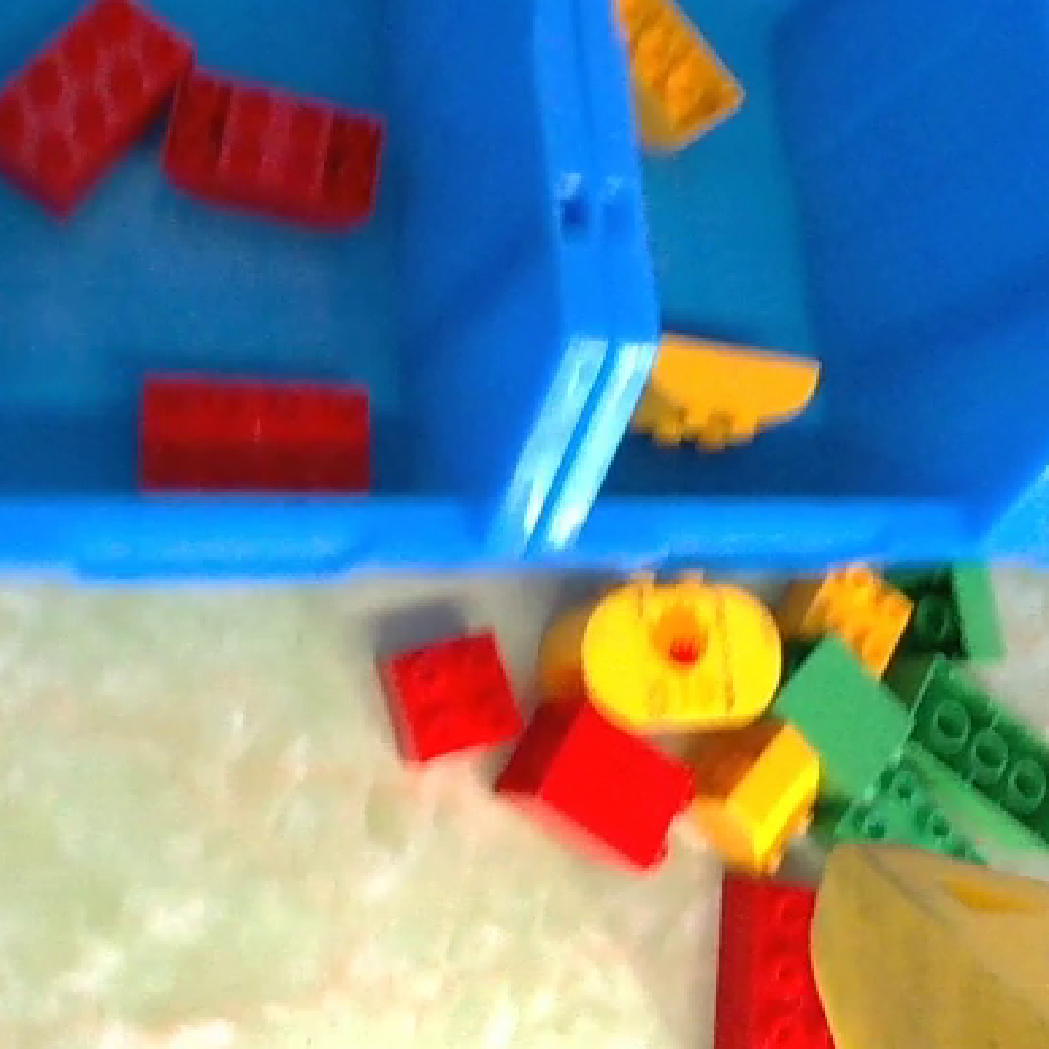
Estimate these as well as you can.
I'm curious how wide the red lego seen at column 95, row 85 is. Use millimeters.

35 millimeters

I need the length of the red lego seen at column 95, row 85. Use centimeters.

6.6 centimeters

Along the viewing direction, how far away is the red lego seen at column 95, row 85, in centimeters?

30.4 centimeters

